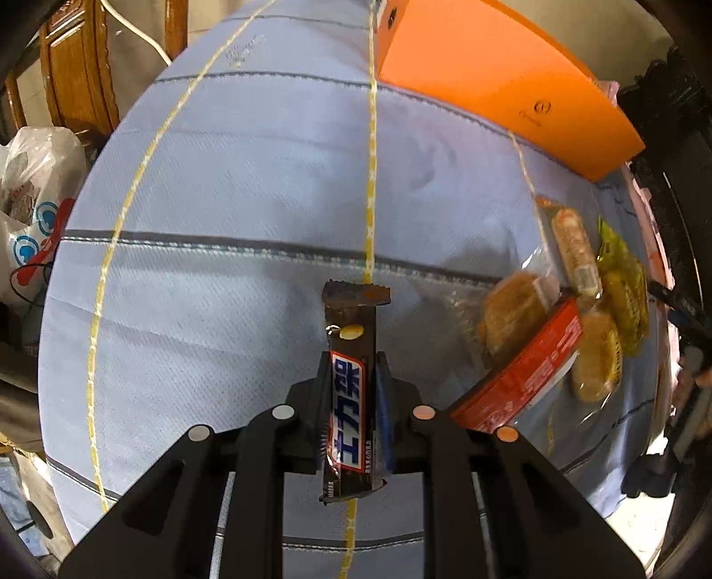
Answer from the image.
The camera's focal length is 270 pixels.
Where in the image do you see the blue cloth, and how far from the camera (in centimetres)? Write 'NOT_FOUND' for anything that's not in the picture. x=231, y=187, 13.5 centimetres
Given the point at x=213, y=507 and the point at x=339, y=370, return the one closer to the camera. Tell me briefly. The point at x=213, y=507 is nearer the lens.
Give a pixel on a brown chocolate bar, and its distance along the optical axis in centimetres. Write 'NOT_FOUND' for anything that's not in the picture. x=351, y=379, 9.9 centimetres
